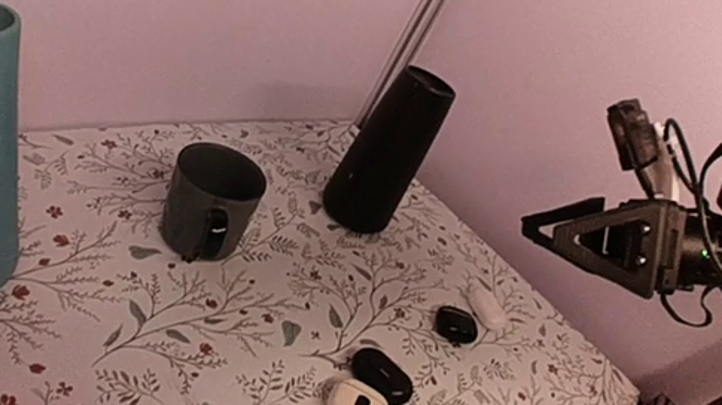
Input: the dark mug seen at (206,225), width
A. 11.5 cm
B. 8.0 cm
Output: B. 8.0 cm
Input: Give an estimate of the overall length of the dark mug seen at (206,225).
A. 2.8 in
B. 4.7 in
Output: B. 4.7 in
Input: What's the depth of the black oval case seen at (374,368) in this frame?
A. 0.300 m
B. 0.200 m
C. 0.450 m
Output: C. 0.450 m
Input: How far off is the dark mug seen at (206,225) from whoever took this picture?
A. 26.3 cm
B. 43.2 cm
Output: B. 43.2 cm
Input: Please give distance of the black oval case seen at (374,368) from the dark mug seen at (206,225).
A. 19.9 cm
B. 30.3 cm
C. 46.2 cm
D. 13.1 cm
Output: A. 19.9 cm
